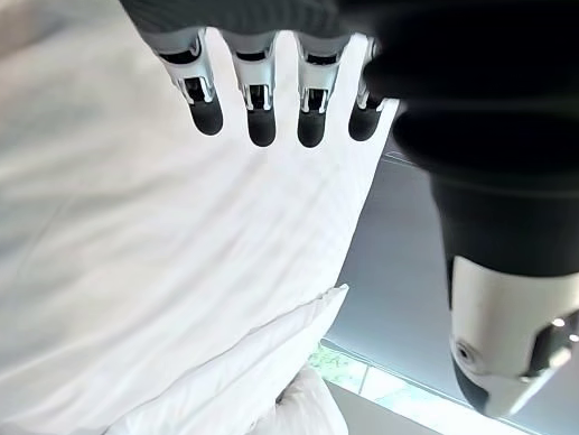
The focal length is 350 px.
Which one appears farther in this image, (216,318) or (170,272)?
(216,318)

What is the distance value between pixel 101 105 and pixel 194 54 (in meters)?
0.117

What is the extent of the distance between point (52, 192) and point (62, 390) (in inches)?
5.59

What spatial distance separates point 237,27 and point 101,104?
160mm

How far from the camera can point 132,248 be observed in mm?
248

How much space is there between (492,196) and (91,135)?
0.214 metres

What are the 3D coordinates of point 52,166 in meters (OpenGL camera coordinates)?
(-0.129, 0.028, -0.202)

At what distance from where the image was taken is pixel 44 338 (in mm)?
226

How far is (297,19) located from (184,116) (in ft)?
0.618

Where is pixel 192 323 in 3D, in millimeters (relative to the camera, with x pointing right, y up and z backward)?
(-97, -107, -360)

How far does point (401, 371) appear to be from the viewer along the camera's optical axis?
1.679m

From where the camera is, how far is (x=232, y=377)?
53.6 cm

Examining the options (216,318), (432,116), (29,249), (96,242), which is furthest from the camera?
(216,318)

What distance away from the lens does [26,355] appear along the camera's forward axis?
22.3 cm

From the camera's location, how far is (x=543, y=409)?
143.1cm

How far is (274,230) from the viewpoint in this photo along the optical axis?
477 millimetres

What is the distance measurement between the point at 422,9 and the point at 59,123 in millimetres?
207

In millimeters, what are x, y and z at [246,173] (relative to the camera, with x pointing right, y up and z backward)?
(-41, 43, -343)

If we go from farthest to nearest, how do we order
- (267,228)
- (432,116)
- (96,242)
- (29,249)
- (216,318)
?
1. (267,228)
2. (216,318)
3. (96,242)
4. (29,249)
5. (432,116)

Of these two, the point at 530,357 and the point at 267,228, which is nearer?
the point at 530,357

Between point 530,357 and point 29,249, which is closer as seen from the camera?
point 530,357

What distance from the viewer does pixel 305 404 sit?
0.896 m

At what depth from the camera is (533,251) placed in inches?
2.27
